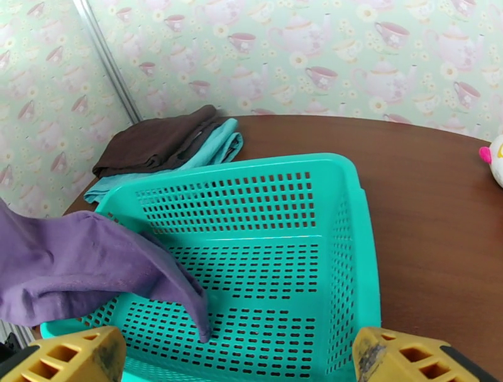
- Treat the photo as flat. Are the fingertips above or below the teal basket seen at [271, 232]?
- below
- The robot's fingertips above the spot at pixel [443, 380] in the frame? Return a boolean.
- true
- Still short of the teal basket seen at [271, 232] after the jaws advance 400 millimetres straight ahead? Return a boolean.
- false
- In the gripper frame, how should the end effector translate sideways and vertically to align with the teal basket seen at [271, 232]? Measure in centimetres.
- right: 2.9 centimetres and down: 10.2 centimetres
